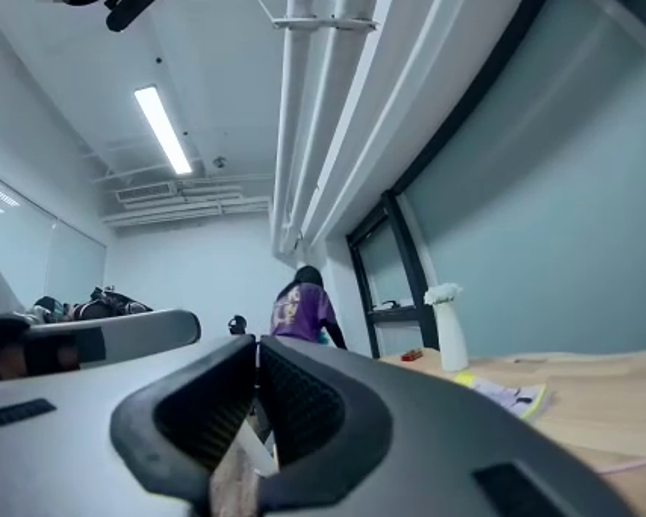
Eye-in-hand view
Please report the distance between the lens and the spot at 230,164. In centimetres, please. 283.4
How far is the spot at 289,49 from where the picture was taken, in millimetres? 678
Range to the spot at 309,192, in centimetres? 181.5
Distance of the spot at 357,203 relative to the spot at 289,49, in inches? 47.8
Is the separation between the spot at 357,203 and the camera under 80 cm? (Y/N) N
